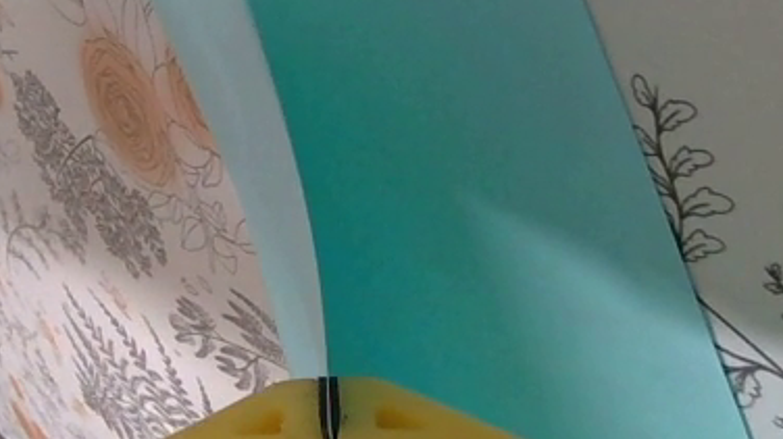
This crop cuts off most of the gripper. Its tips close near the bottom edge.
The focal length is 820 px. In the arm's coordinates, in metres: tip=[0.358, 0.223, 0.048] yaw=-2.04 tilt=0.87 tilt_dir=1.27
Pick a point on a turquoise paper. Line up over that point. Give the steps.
Turquoise paper: pixel (504, 275)
Spot straight below the gripper: (516, 275)
Error right in the picture ≈ -0.001 m
Error up in the picture ≈ -0.002 m
Picture right, in the arm's axes = (cos(yaw), sin(yaw)) = (cos(-2.04), sin(-2.04)) = (-0.452, -0.892)
Picture up, in the arm's axes = (-sin(yaw), cos(yaw)) = (0.892, -0.452)
Move = error right * picture right + error up * picture up = -0.001 * (-0.452, -0.892) + (-0.002) * (0.892, -0.452) = (-0.001, 0.002) m
New position = tip + move = (0.358, 0.223) + (-0.001, 0.002) = (0.357, 0.225) m
Length of the move = sqrt((-0.001)^2 + 0.002^2) = 0.002 m
Lined up already (within 0.02 m)? 0.002 < 0.02, so yes
